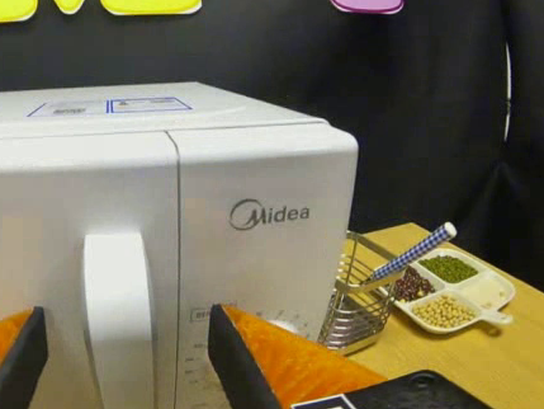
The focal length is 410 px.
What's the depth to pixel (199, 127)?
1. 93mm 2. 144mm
2
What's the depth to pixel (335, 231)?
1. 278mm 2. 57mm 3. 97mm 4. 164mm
4
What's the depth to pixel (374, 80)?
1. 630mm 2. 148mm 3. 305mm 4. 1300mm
1
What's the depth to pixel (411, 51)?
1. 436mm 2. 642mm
2
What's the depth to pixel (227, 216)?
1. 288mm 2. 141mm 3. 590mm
2
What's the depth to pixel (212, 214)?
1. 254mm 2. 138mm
2
